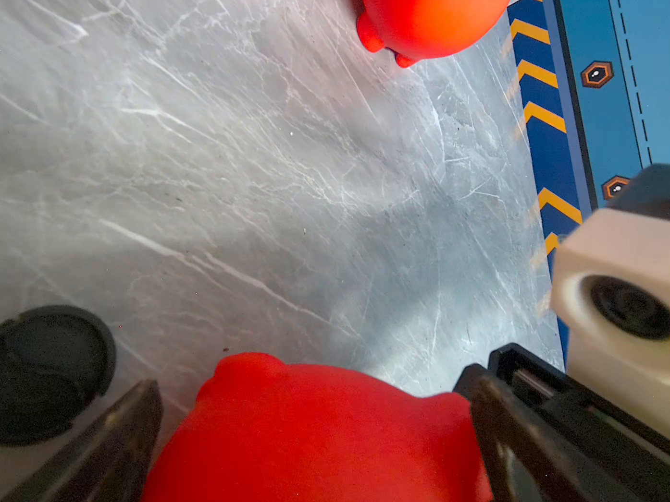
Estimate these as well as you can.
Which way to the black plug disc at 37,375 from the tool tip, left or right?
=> left
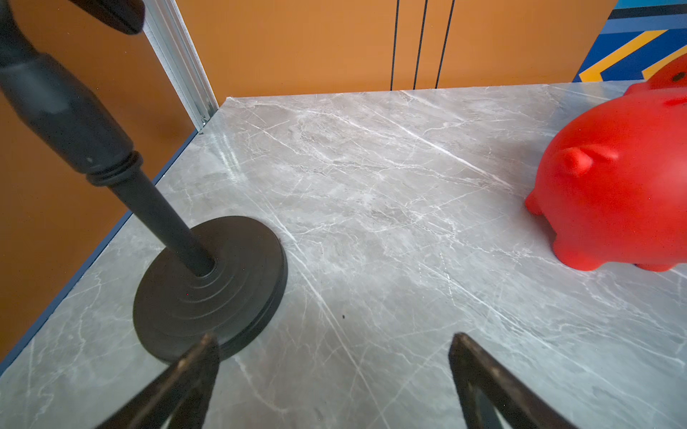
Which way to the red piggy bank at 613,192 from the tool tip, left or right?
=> right
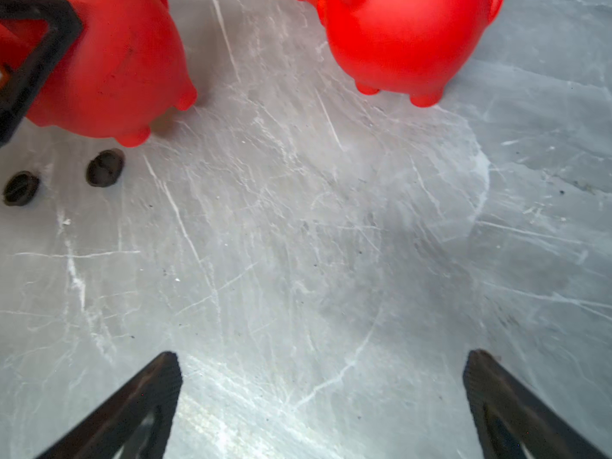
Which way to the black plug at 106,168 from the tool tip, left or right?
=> left
